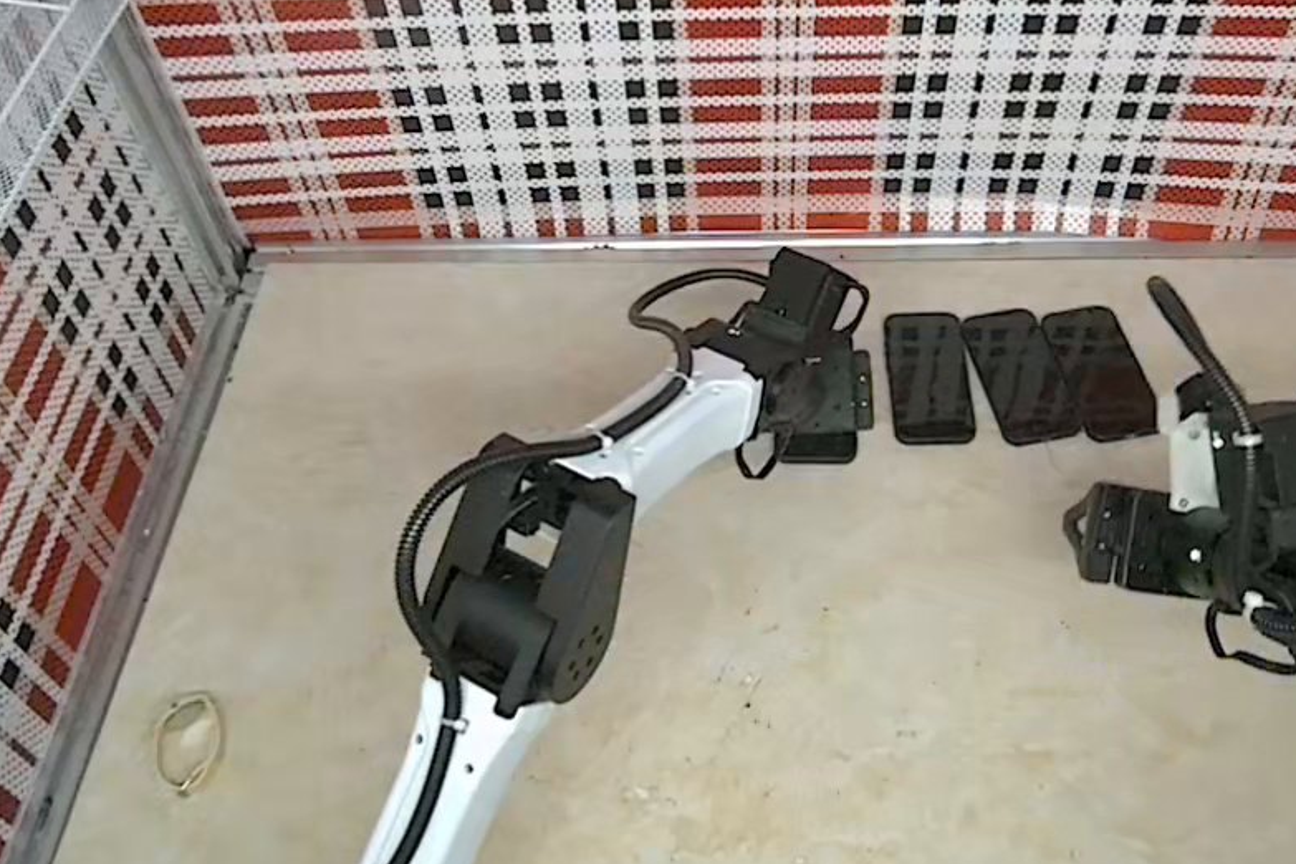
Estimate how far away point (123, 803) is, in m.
0.886
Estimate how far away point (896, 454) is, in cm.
107.7
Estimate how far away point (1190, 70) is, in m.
1.129
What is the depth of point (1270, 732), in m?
0.922
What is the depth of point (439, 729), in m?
0.654
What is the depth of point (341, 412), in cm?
111.9
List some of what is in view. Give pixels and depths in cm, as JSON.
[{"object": "black phone case", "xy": [1017, 361], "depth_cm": 112.1}, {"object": "black phone case", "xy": [927, 351], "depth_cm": 113.1}, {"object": "white-edged phone", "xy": [1099, 364], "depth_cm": 115.7}]
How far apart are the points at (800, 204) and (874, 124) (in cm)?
12.5
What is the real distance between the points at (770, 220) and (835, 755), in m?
0.581
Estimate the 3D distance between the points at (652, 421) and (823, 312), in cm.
22.1
